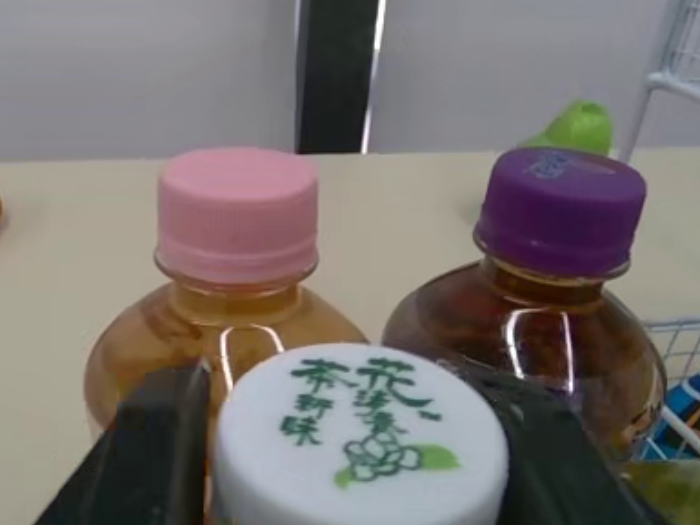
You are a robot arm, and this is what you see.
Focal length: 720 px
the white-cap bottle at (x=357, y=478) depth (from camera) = 68 millimetres
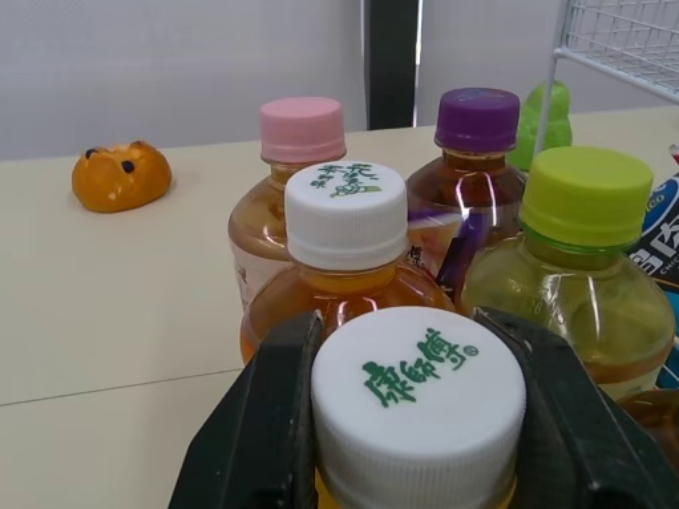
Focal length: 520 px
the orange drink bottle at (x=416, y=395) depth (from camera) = 72 millimetres
